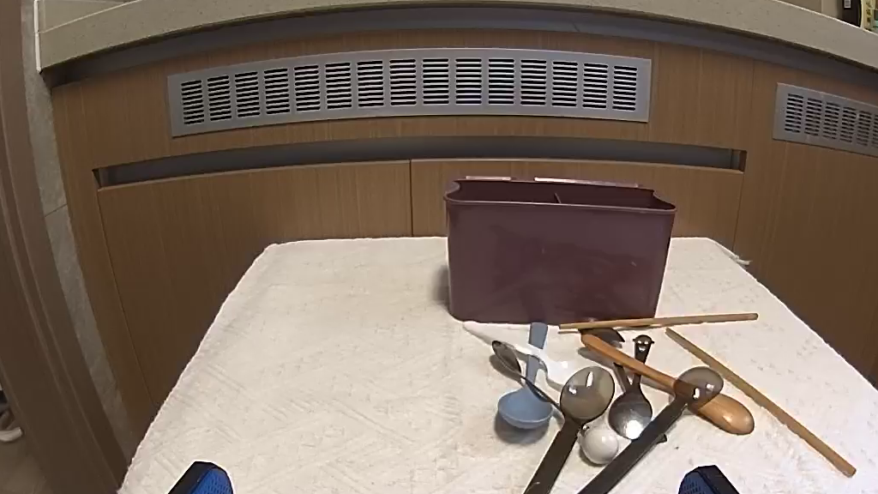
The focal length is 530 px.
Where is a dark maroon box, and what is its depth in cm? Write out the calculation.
Pixel: (534, 250)
Endpoints: (447, 249), (666, 254)
Span in the image = sqrt((666 - 447)^2 + (254 - 249)^2) = 219 px
Actual span ≈ 17.8 cm
Distance from the camera = focal length * actual span / span in the image = 530 * 17.8 / 219 = 43.1 cm
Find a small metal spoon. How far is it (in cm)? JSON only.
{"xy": [586, 394], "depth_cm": 31.5}
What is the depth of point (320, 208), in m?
0.625
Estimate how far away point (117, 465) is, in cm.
70.4
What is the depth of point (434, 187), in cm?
61.9
